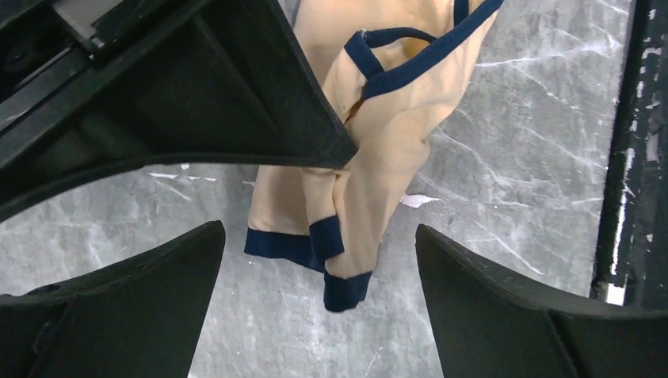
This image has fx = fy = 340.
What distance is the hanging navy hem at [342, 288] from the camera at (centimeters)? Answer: 14.7 centimeters
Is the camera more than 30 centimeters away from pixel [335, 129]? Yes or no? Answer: No
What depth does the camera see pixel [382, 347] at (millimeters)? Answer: 212 millimeters
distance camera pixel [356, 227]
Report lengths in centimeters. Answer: 15.6 centimeters
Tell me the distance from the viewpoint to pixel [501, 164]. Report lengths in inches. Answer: 8.1 inches
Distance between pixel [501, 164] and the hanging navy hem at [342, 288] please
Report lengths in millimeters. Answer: 126 millimeters
